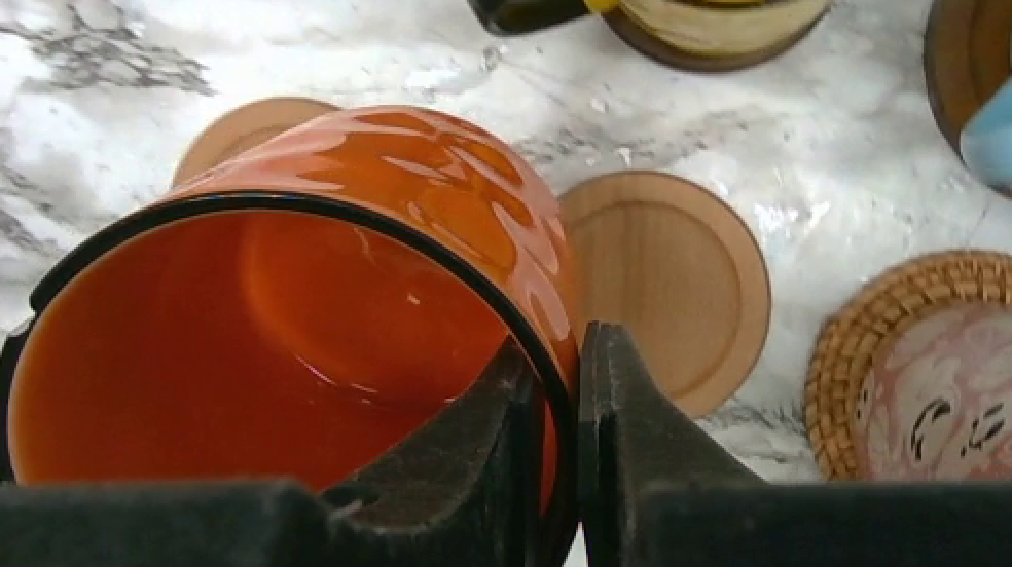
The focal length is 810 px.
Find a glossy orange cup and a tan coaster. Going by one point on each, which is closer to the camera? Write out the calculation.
Glossy orange cup: at (274, 321), depth ≈ 18.1 cm
Tan coaster: at (671, 263), depth ≈ 27.7 cm
Compare the depths: 18.1 < 27.7
Closer: glossy orange cup
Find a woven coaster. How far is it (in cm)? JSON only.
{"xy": [926, 284], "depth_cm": 27.2}
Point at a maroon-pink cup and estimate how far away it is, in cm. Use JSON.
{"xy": [992, 393], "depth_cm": 18.4}
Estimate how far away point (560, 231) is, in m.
0.168
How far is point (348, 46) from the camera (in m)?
0.288
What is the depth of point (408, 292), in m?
0.190
